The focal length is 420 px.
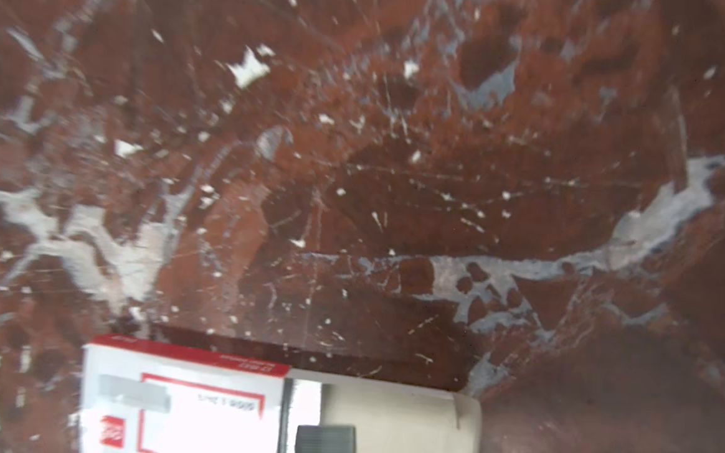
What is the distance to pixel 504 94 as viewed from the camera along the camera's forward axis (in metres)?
0.134

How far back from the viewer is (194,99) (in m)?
0.143

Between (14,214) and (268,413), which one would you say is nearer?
(268,413)

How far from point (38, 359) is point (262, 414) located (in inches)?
3.64

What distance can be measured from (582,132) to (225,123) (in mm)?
111

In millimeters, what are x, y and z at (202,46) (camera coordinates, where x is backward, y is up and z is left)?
(-143, 55, 53)

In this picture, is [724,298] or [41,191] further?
[41,191]

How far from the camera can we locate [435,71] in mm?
135

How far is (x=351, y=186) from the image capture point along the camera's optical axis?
0.138 m

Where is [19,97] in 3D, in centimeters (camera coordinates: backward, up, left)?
(-14.9, 4.2, 12.1)

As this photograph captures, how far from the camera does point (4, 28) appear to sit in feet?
0.489

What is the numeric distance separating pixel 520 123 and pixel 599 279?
1.99 inches

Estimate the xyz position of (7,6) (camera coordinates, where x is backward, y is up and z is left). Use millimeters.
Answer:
(-149, 71, 123)

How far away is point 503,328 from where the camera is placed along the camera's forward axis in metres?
0.133

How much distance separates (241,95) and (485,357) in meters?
0.112

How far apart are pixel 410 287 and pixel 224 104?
0.273ft

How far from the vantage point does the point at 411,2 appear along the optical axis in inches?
5.36

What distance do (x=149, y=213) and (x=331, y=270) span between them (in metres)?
0.066

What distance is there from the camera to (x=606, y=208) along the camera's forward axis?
0.131 meters

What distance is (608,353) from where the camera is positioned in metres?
0.130
